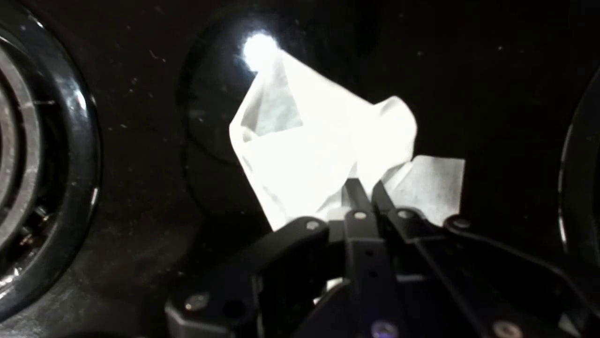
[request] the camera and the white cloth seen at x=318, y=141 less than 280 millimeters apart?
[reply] Yes.
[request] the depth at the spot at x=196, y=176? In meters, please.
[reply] 0.178 meters.
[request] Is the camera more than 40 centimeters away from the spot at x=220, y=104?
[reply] No.
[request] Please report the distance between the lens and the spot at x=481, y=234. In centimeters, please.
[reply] 11.4 centimeters.
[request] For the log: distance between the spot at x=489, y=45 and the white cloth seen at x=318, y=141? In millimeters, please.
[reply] 99 millimeters.
